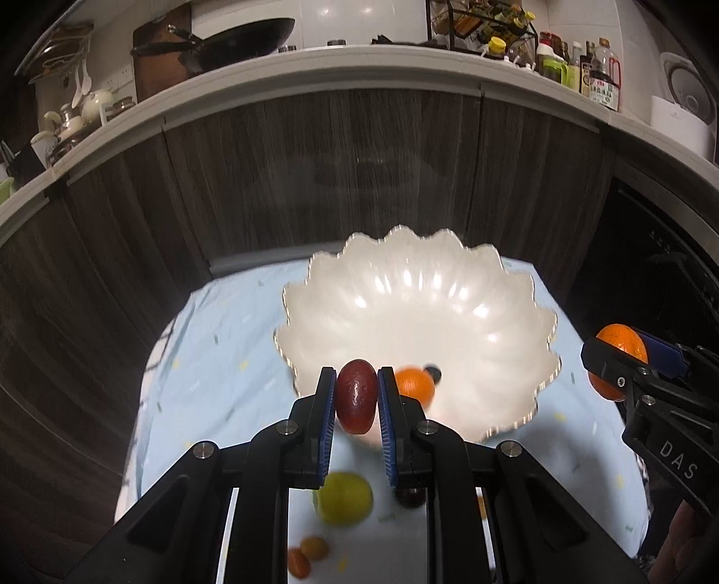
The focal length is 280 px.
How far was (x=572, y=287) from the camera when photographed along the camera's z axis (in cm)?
65.5

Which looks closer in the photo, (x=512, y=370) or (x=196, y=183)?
(x=512, y=370)

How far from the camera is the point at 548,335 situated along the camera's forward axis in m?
0.233

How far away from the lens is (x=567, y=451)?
189mm

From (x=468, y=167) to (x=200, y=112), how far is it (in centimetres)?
51.6

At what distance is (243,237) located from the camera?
53.6cm

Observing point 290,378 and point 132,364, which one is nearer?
point 290,378

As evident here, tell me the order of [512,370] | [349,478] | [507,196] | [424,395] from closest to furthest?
1. [349,478]
2. [424,395]
3. [512,370]
4. [507,196]

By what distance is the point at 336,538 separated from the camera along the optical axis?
16.6 cm

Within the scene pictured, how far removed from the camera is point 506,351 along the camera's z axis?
0.905ft

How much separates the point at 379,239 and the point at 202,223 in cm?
38.0

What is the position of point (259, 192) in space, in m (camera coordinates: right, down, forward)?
(-0.184, -0.214, 0.473)

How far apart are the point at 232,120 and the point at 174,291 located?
17.87 inches

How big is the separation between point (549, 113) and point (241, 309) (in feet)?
2.278

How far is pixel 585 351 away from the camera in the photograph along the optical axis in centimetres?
11.2

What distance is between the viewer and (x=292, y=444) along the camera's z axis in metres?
0.069

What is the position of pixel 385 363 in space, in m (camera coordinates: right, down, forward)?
(0.031, 0.061, 0.289)

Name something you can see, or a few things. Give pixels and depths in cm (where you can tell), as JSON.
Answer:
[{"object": "green apple", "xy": [346, 497], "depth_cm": 16.3}, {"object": "desk", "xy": [215, 359], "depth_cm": 30.0}, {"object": "dark plum", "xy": [410, 497], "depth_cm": 17.7}, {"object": "small mandarin", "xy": [416, 383], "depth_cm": 22.3}, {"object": "pan", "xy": [237, 38]}, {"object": "shelf", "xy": [342, 57]}]
